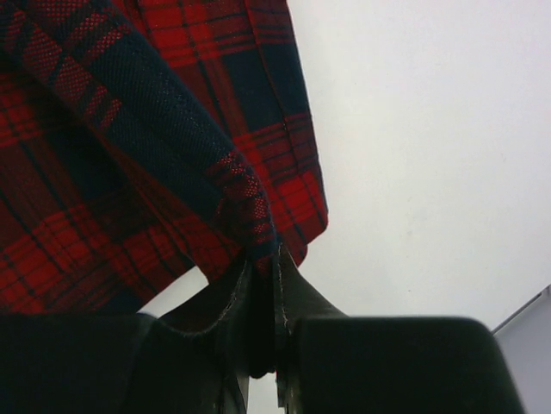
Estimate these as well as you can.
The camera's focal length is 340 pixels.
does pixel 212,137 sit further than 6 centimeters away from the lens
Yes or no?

Yes

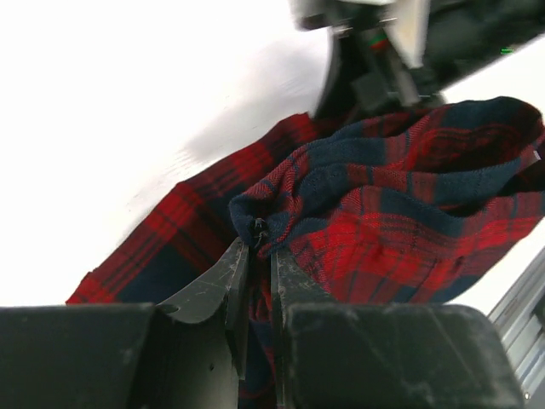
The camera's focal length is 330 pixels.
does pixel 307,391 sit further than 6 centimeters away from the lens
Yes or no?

No

